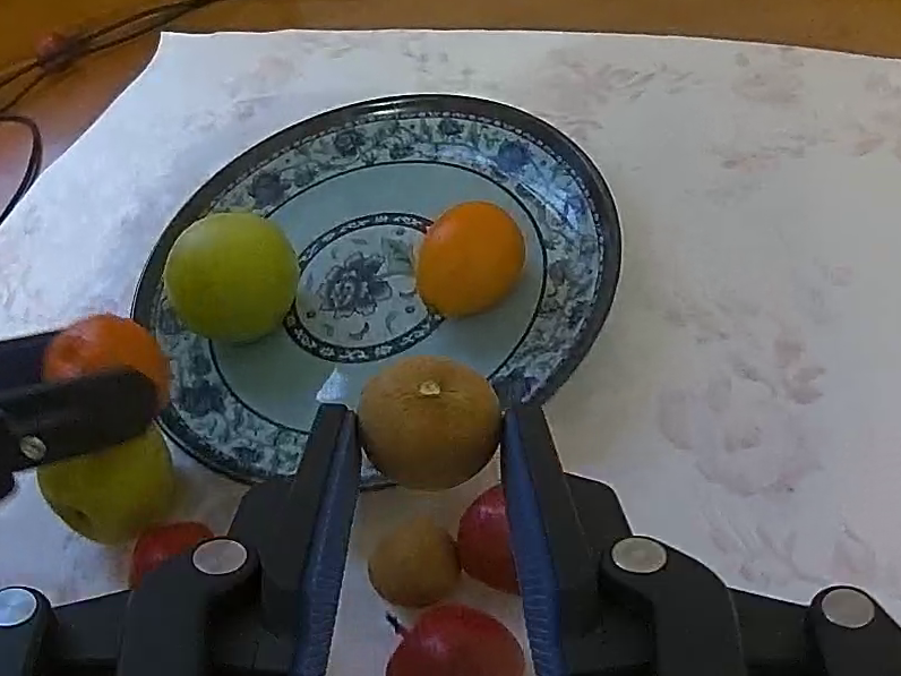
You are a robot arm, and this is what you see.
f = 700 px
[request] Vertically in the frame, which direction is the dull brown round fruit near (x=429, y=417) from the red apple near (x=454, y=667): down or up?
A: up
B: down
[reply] A
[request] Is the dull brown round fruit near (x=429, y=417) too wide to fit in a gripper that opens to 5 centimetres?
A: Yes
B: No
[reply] B
